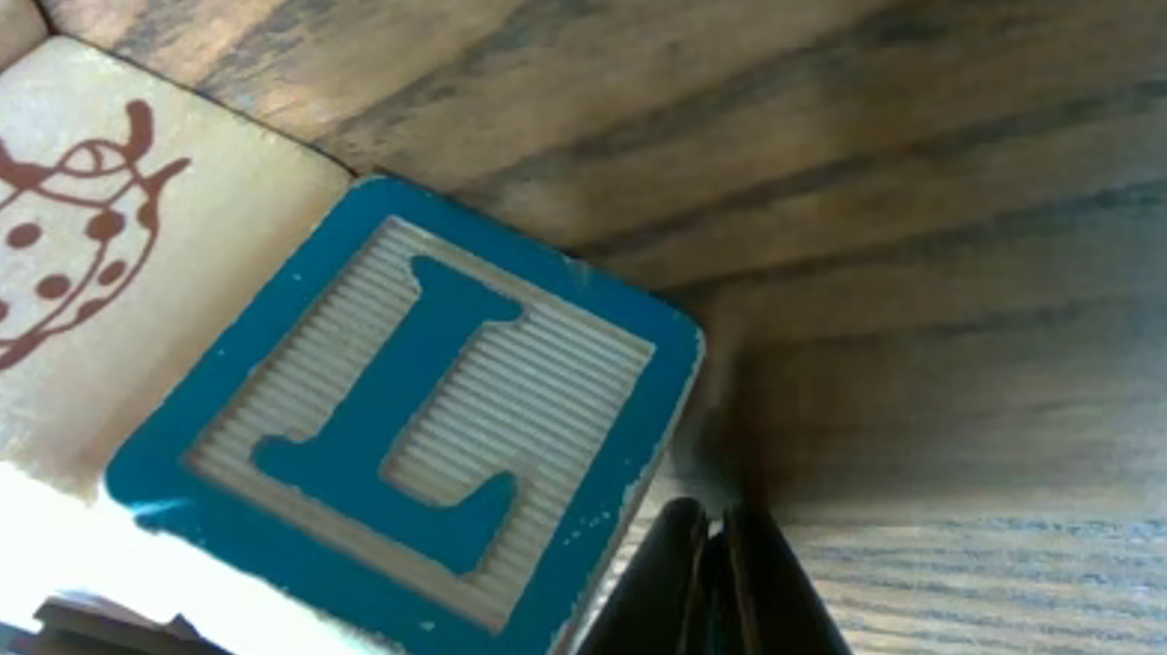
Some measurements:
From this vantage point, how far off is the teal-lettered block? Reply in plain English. The teal-lettered block sits about 6.6 cm away.
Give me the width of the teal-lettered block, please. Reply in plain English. Maybe 3.0 cm.
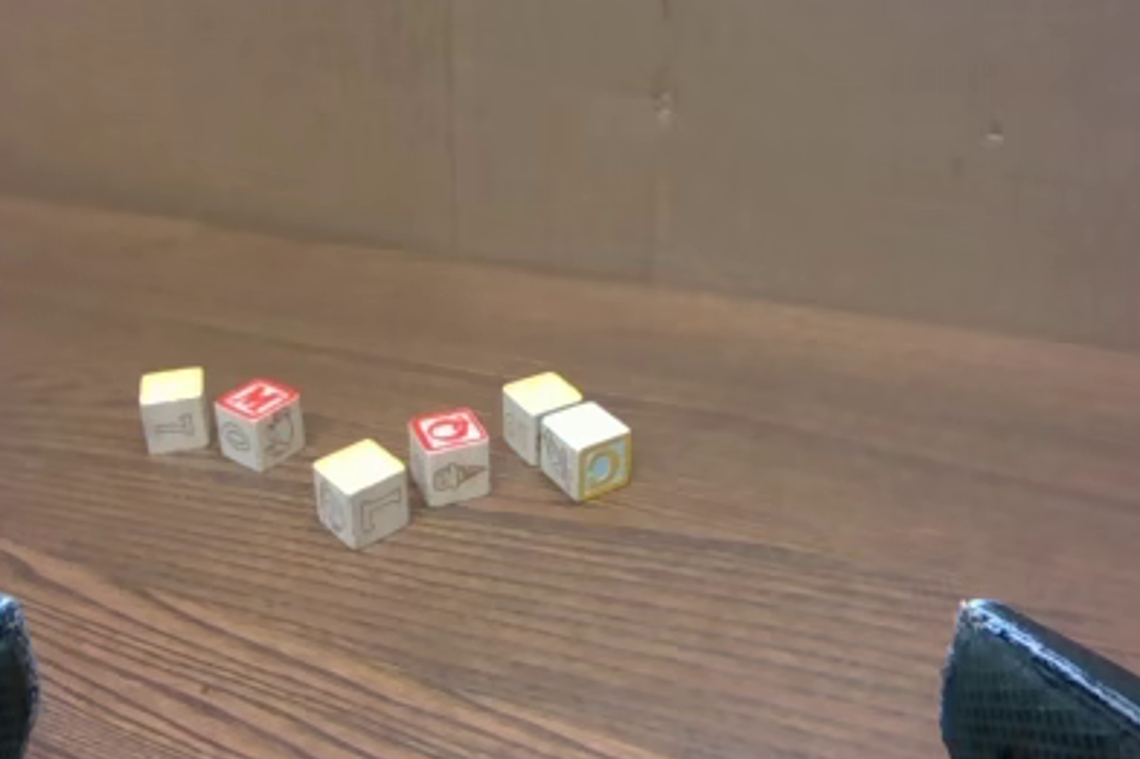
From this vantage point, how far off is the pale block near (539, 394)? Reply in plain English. The pale block near (539, 394) sits about 45.8 cm away.
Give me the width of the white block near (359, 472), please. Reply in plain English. Maybe 4.3 cm.
